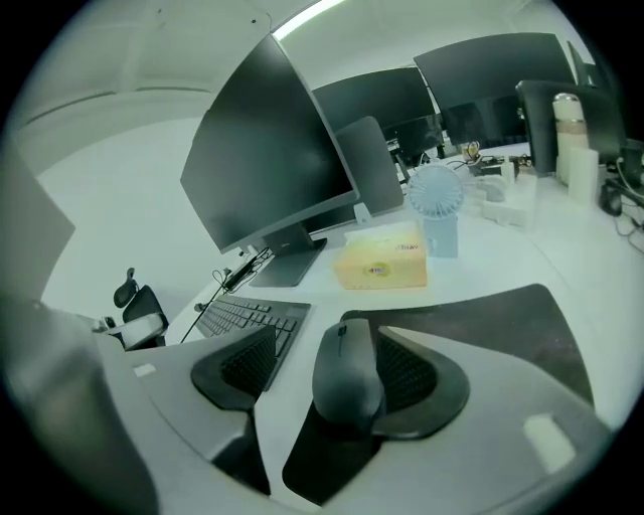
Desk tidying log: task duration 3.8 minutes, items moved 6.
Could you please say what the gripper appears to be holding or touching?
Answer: It appears to be touching a dark grey computer mouse.
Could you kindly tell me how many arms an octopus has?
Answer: An octopus has eight arms.
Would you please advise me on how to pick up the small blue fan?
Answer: Please grip it gently by its solid lower part and keep clear of the round grille.
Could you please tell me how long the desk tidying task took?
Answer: The task took 3.8 minutes, according to the log.
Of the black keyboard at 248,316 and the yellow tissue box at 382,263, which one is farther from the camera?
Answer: the black keyboard
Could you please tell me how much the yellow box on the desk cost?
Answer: I'm sorry, but I can't tell the box's price from a photo.
